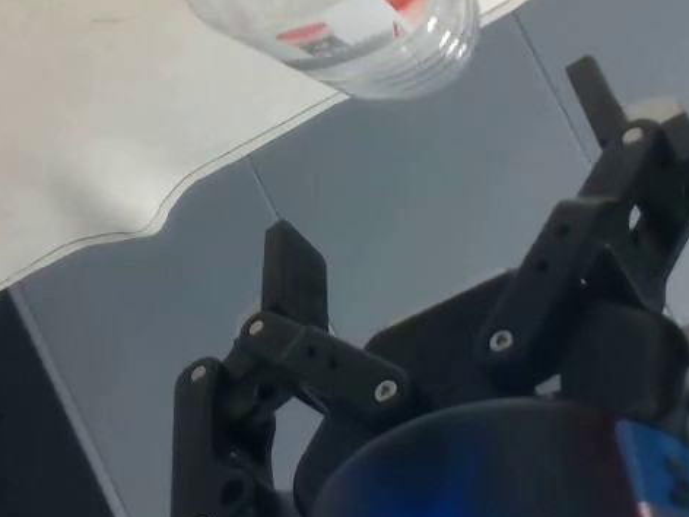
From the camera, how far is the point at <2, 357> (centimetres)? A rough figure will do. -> approximately 120 cm
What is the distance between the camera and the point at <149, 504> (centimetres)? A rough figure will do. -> approximately 123 cm
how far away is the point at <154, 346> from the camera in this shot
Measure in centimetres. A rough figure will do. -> approximately 124 cm
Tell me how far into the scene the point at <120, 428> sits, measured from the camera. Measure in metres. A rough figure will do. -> approximately 1.25 m
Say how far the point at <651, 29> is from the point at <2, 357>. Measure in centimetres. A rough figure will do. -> approximately 94 cm
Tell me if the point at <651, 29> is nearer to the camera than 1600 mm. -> yes
